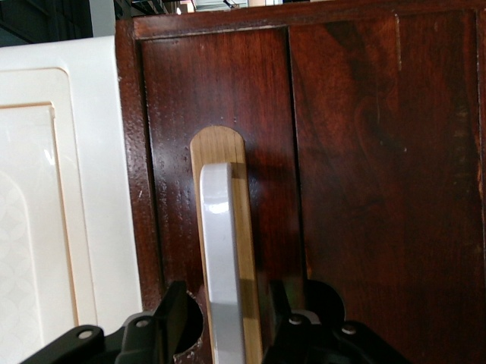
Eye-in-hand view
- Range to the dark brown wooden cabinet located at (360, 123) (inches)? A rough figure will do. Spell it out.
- six inches
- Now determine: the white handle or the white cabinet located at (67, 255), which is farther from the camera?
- the white cabinet
